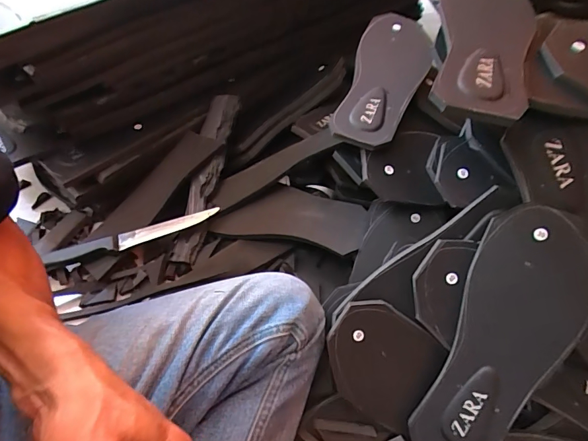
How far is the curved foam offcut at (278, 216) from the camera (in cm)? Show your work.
Opposite edges: (212, 219), (360, 245)
Actual size: about 20.7 cm
Size in the image = sqrt((360 - 212)^2 + (245 - 219)^2) = 150 px
Focal length: about 390 px
Distance from the camera = focal length * actual size / size in the image = 390 * 20.7 / 150 = 53.8 cm
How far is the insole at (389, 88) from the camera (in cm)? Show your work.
Opposite edges: (409, 18), (360, 146)
Actual size: about 17.7 cm
Size in the image = sqrt((409 - 360)^2 + (146 - 18)^2) = 137 px
Distance from the camera = focal length * actual size / size in the image = 390 * 17.7 / 137 = 50.4 cm
